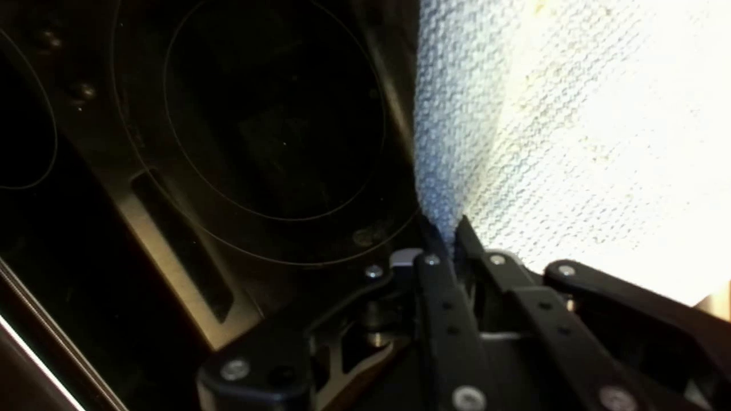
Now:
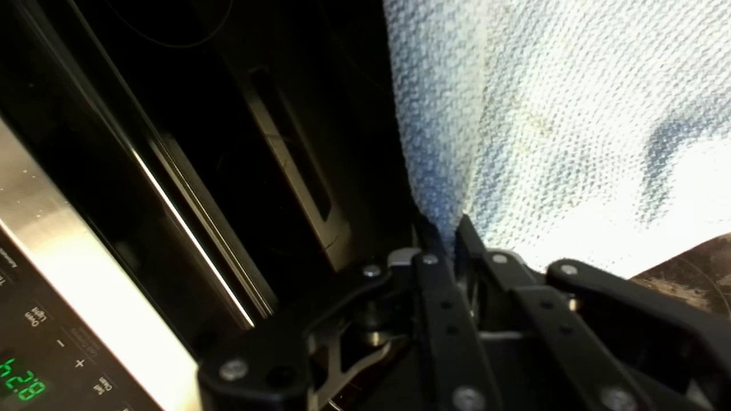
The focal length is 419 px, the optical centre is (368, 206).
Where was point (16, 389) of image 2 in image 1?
out of view
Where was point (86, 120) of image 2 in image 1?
out of view
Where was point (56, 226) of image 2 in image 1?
out of view
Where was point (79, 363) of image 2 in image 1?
out of view
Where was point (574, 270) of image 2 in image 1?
on the gripper
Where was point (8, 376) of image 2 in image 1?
out of view
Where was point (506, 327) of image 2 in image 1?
on the gripper
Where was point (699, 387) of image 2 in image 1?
on the gripper
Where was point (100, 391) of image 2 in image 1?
out of view
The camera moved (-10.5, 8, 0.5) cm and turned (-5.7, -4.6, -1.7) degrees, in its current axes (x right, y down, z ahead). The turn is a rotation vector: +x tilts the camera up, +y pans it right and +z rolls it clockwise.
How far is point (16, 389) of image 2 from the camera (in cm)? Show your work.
In image 1: out of view, so can't triangulate
Estimated depth ≈ 30.2 cm
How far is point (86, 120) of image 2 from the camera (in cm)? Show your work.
In image 1: out of view, so can't triangulate
Estimated depth ≈ 40.9 cm
